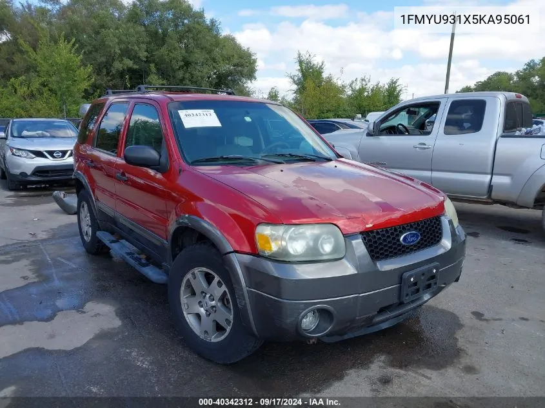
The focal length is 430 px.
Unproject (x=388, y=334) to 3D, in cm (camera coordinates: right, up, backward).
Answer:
(88, -99, -329)

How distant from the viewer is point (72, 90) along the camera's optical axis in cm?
2247

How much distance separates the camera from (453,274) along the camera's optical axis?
2938 mm

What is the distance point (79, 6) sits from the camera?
39.4m

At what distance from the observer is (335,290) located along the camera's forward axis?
2361mm

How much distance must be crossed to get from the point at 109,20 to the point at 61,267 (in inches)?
1414

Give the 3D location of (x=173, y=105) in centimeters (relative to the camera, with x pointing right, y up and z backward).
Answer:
(-82, 81, -356)

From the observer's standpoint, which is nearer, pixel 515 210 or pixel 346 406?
pixel 346 406

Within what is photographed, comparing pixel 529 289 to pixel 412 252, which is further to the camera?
pixel 529 289

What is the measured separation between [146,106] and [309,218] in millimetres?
2117

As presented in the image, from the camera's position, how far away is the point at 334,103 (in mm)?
30500

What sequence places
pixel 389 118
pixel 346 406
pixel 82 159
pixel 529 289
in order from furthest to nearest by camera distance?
pixel 389 118, pixel 82 159, pixel 529 289, pixel 346 406

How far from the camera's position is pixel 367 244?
2.51 m

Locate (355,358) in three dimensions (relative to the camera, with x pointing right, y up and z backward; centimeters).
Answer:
(57, -106, -299)

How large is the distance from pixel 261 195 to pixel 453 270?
1.42 m

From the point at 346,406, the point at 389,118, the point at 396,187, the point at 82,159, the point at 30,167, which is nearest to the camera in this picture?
the point at 346,406

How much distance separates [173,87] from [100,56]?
1360 inches

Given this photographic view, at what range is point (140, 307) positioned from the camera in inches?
150

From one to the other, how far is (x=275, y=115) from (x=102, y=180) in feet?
6.27

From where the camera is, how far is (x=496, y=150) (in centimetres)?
574

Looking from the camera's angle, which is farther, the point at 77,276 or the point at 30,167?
the point at 30,167

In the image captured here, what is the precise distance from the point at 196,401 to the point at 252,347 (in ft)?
1.46

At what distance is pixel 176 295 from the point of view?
3014 mm
